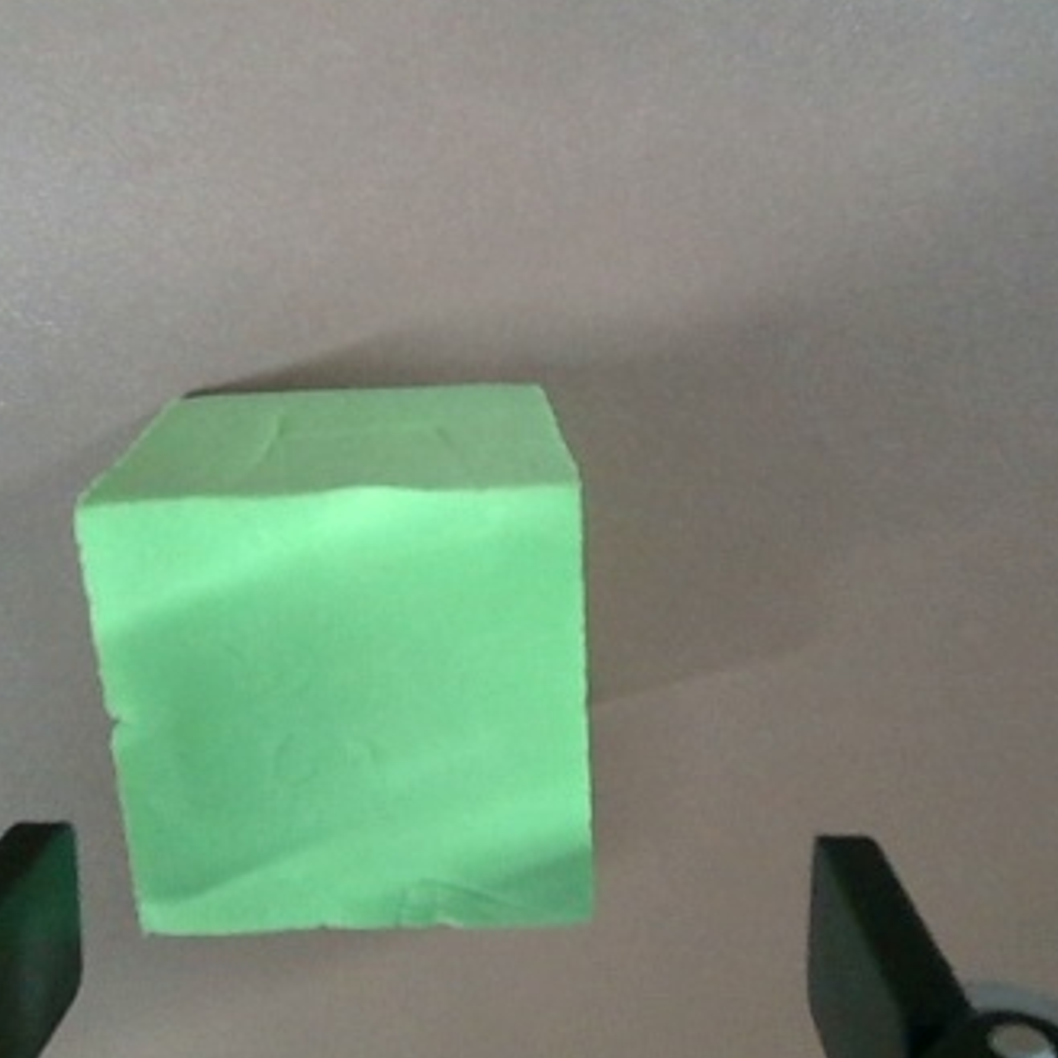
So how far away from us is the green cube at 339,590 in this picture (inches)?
6

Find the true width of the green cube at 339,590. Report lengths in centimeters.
6

